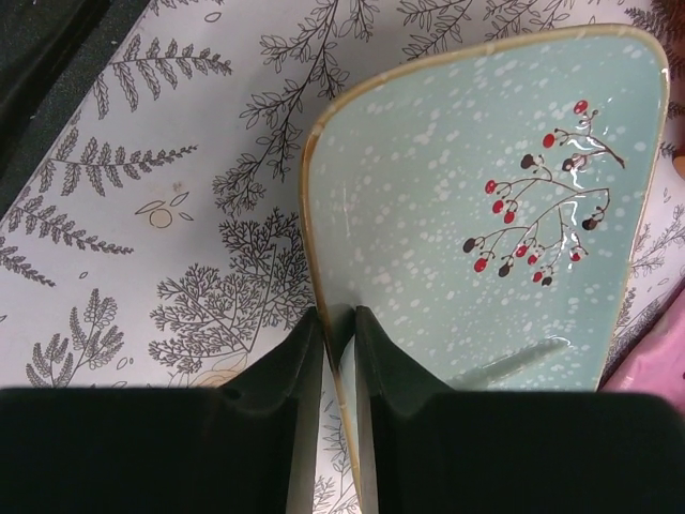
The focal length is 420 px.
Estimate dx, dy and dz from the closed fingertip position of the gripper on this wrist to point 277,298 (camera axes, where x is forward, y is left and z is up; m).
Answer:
(0.026, 0.026, 0.004)

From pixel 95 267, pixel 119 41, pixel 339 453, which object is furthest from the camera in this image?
pixel 339 453

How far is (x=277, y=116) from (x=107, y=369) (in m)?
0.117

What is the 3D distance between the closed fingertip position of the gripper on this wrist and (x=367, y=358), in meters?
0.052

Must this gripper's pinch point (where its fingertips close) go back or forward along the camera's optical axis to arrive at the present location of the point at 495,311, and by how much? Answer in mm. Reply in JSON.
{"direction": "forward", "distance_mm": 36}

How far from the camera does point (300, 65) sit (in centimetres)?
14.4

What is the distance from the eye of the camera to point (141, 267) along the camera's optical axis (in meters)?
0.152

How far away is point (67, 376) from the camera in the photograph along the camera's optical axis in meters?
0.159

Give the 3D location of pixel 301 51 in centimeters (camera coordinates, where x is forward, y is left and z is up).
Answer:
(14.2, 1.4, 7.1)

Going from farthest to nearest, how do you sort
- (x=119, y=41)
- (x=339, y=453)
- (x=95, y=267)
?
(x=339, y=453) → (x=95, y=267) → (x=119, y=41)

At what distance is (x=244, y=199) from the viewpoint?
0.509ft

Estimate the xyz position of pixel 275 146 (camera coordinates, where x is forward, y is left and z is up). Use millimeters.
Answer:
(151, 24, 42)

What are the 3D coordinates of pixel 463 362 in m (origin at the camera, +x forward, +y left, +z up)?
(0.192, -0.055, -0.046)

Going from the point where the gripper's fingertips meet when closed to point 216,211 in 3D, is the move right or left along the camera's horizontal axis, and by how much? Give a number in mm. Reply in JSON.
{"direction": "left", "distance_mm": 45}

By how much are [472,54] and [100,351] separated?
167 mm

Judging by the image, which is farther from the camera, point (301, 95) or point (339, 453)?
point (339, 453)

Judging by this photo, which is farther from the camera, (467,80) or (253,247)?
(253,247)

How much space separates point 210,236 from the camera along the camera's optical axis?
15.6 cm

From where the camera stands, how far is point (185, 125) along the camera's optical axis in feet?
0.457

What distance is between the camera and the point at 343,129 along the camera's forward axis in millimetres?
127

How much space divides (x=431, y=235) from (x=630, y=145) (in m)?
0.083

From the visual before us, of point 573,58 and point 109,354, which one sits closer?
point 573,58

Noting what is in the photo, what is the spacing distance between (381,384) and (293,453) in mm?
31

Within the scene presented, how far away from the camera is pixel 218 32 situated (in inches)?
5.20

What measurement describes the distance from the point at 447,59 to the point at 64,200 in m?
0.130

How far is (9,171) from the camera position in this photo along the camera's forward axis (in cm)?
12.9

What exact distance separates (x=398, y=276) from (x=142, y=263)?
0.094 meters
